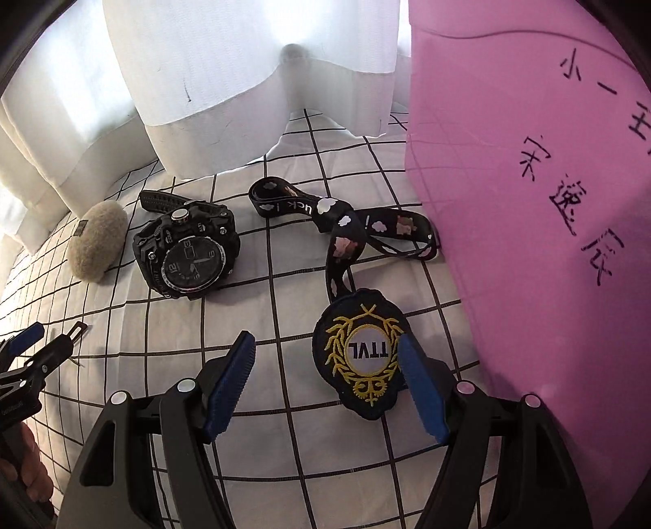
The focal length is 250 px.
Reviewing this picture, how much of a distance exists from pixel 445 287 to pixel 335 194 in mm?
101

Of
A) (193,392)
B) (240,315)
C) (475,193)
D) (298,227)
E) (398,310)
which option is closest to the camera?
(193,392)

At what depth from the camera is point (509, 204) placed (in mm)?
68

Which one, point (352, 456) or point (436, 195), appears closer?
point (352, 456)

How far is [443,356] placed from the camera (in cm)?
12.3

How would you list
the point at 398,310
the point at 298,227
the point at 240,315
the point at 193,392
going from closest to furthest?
the point at 193,392, the point at 398,310, the point at 240,315, the point at 298,227

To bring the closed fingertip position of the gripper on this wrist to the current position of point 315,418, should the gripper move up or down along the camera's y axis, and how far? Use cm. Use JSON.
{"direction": "down", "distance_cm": 3.5}

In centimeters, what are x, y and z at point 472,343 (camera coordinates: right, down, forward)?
(8.5, 3.8, 12.4)

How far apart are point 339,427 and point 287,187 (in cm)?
14.8

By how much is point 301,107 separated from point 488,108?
24.0 cm

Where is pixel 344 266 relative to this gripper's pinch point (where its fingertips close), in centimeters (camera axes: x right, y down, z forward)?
(0.8, -4.2, 0.6)

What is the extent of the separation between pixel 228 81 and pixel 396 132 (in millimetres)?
161

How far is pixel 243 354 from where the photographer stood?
0.096 m

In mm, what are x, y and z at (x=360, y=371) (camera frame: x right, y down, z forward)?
(15, 44, 110)

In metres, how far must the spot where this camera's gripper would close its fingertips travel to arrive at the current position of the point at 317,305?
0.024

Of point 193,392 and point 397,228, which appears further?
point 397,228

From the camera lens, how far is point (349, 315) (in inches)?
4.62

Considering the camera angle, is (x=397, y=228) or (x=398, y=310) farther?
(x=397, y=228)

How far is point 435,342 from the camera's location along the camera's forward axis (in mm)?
127

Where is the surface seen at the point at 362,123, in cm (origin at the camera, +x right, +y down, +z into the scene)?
(3.2, -13.8, 19.3)

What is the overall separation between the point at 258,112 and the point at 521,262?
0.668 ft

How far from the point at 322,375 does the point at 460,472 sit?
81 millimetres

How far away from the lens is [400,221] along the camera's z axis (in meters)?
0.152

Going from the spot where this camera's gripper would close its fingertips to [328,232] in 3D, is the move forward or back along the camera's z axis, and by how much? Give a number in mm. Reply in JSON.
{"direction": "forward", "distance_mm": 33}

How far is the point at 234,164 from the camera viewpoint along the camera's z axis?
0.192 m

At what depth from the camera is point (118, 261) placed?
163 mm

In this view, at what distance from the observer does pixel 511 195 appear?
2.58 inches
